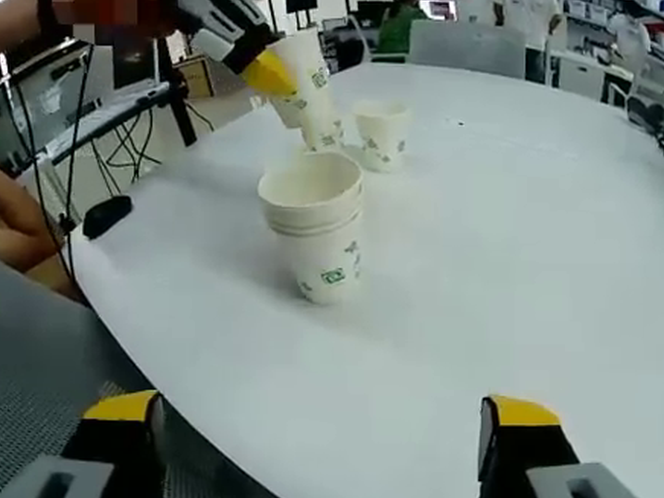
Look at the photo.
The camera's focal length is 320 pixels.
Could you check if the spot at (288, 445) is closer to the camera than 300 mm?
Yes

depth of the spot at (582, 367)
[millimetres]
183 mm

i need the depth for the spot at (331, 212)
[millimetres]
201 mm

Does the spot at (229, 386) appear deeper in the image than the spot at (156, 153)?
No

